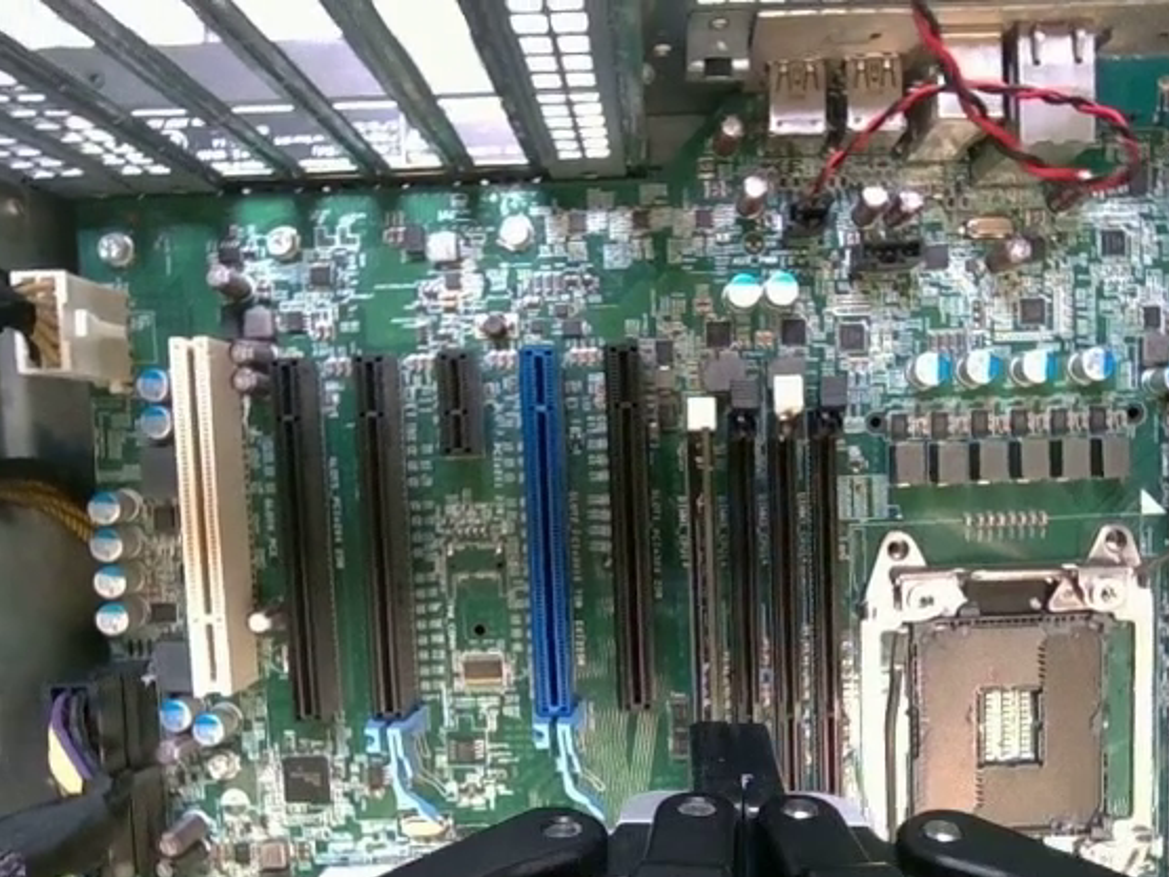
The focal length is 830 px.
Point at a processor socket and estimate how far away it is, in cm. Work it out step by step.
Pixel: (1008, 714)
Edge pixels: (854, 684), (1154, 679)
Size in pixels = √((1154 − 854)² + (684 − 679)²) = 300 px
Real size ≈ 7.9 cm
Depth = focal length × real size ÷ size in pixels = 830 × 7.9 ÷ 300 = 21.9 cm
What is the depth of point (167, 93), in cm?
15.6
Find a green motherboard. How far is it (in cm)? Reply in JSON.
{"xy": [478, 570], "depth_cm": 21.2}
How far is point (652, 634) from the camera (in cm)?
21.1
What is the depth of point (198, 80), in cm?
15.1
